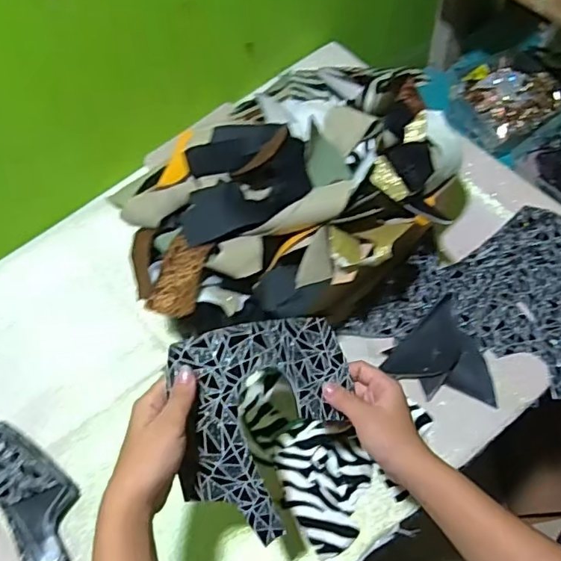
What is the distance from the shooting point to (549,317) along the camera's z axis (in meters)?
0.63

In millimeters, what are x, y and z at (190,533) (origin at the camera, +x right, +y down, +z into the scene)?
(-97, 271, 544)

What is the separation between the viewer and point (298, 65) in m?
0.89

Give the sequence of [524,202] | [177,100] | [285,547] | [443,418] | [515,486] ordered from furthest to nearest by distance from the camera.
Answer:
[515,486] → [177,100] → [524,202] → [443,418] → [285,547]

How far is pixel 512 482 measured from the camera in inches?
47.24

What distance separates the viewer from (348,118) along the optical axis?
61.7cm

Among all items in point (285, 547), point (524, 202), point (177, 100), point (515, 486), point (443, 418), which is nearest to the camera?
point (285, 547)

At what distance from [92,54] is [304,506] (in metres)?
0.57

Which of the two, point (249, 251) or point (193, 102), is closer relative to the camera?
point (249, 251)

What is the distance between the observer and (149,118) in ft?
2.58

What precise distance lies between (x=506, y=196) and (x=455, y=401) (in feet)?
0.99

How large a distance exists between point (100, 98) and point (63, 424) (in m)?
0.41

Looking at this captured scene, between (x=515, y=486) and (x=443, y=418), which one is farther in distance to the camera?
(x=515, y=486)

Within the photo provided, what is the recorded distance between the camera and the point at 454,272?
674 mm

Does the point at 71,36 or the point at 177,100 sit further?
the point at 177,100

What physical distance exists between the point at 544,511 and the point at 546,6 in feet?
3.38

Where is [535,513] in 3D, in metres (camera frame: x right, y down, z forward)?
(0.603, 0.550, 1.172)

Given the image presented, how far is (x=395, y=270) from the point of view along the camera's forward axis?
671mm

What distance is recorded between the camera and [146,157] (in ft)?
2.65

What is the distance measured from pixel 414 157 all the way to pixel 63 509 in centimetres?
54.1

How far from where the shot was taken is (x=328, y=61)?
0.90 meters

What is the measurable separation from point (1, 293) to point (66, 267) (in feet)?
0.31

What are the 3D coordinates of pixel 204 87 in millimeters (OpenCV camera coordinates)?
(-106, -268, 812)
